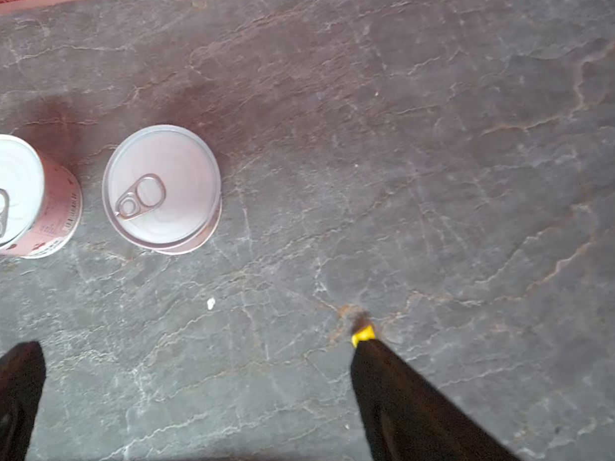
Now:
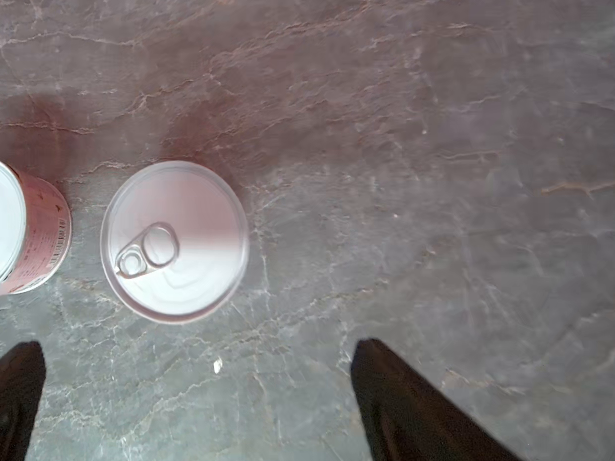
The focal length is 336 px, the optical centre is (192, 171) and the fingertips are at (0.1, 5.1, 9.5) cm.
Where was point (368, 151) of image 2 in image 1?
[328, 114]
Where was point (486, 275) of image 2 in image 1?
[439, 208]
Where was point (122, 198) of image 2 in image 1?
[118, 158]
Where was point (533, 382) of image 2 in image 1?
[488, 295]
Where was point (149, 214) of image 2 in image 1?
[140, 168]
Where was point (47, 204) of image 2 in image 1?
[61, 176]
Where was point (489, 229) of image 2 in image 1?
[439, 168]
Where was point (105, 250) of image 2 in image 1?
[107, 201]
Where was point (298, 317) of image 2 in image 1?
[278, 257]
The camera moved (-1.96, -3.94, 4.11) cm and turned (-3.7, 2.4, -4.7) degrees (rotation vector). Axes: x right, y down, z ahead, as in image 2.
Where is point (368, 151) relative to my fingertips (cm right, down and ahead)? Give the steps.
Match in image 1: (328, 114)
Lens distortion: small
With the camera's turn undone = (328, 114) rotated by (3.7, -2.4, 4.7) degrees = (318, 103)
Shift in x = 318 - 368 = -50 px
Pixels from centre = 318 - 192 = 126 px
Depth = (focal length * move right - pixels from centre * move ahead) / shift = (336 * (-1.96) - 126 * 4.11) / (-50) = (-658.56 - 517.86) / (-50) = -1176.42 / (-50) = 23.5 cm
Right of the camera = (x - centre x) * depth / focal length = (368 - 192) * 23.5 / 336 = 12.3 cm
Down from the camera = (y - centre y) * depth / focal length = (151 - 171) * 23.5 / 336 = -1.4 cm
From the fingertips = (right, down, depth) - fingertips = (12.3, -1.4, 23.5) - (0.1, 5.1, 9.5) = (12.2, -6.5, 14.0) cm
Is that point where the fingertips would close? no
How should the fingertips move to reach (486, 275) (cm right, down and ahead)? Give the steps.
Match in image 1: (439, 208)
Lens distortion: small
With the camera's turn undone = (439, 208) rotated by (3.7, -2.4, 4.7) degrees = (414, 204)
Shift in x = 414 - 486 = -72 px
Pixels from centre = 414 - 192 = 222 px
Depth = (focal length * move right - pixels from centre * move ahead) / shift = (336 * (-1.96) - 222 * 4.11) / (-72) = (-658.56 - 912.42) / (-72) = -1570.98 / (-72) = 21.8 cm
Right of the camera: about 19.1 cm
Down from the camera: about 6.4 cm
From the fingertips = (right, down, depth) - fingertips = (19.1, 6.4, 21.8) - (0.1, 5.1, 9.5) = (19.0, 1.3, 12.3) cm
Is that point where the fingertips would close? no
